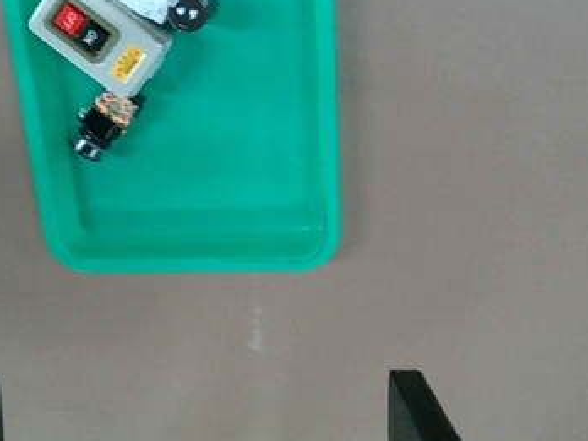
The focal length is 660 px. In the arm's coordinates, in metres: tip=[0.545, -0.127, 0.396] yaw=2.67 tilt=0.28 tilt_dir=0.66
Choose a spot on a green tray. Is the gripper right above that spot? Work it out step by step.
Green tray: pixel (269, 61)
Going straight down, the gripper lands at: (284, 52)
Error right in the image ≈ -0.012 m
Error up in the image ≈ -0.007 m
Image right, in the arm's axes = (cos(yaw), sin(yaw)) = (cos(2.67), sin(2.67)) = (-0.891, 0.454)
Image up, in the arm's axes = (-sin(yaw), cos(yaw)) = (-0.454, -0.891)
Move = error right × image right + error up × image up = -0.012 × (-0.891, 0.454) + (-0.007) × (-0.454, -0.891) = (0.014, 0.001) m
Goal = tip + move = (0.545, -0.127) + (0.014, 0.001) = (0.559, -0.126) m
Distance to move = √(0.014² + 0.001²) = 0.014 m
Lined up (within 0.02 m)? 0.014 < 0.02, so yes
